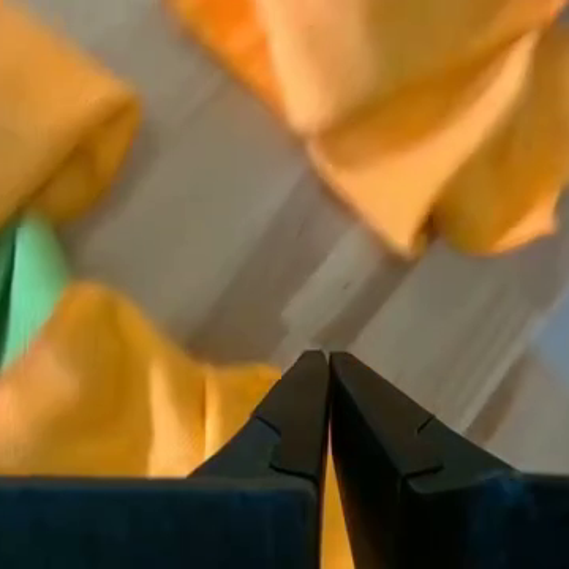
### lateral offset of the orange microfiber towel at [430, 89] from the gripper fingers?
7.4 cm to the right

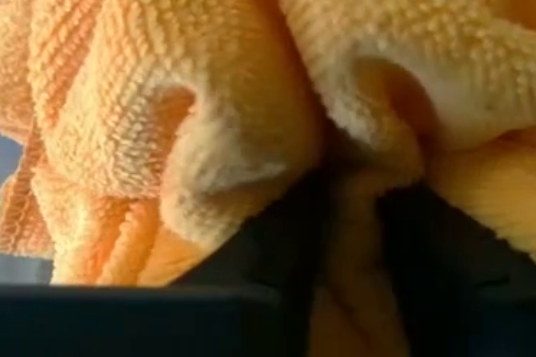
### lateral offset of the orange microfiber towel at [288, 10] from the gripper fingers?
1.4 cm to the left

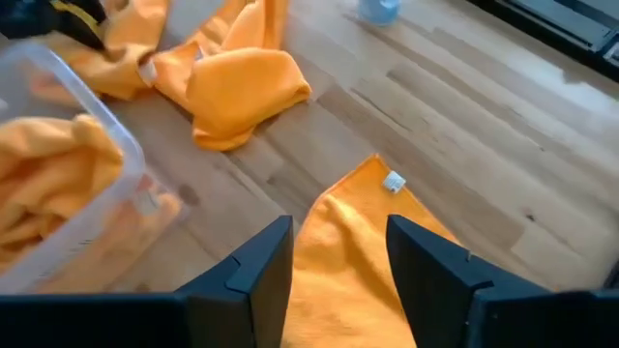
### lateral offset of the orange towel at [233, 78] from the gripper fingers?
10.6 cm to the left

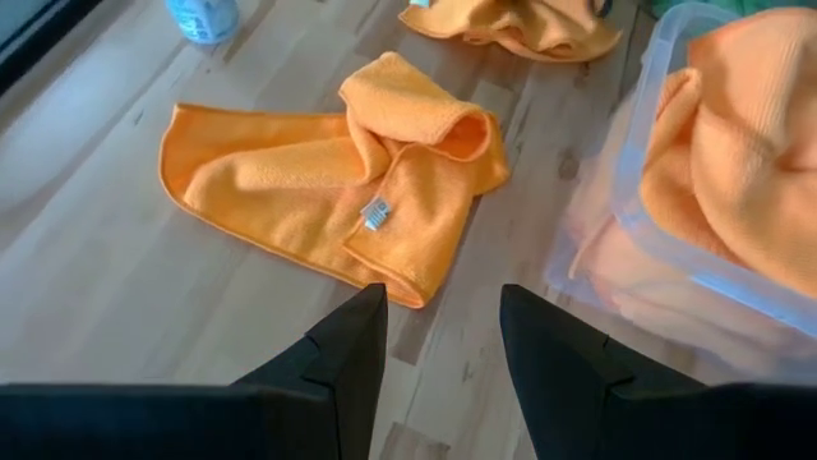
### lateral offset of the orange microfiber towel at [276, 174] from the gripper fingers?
11.8 cm to the left

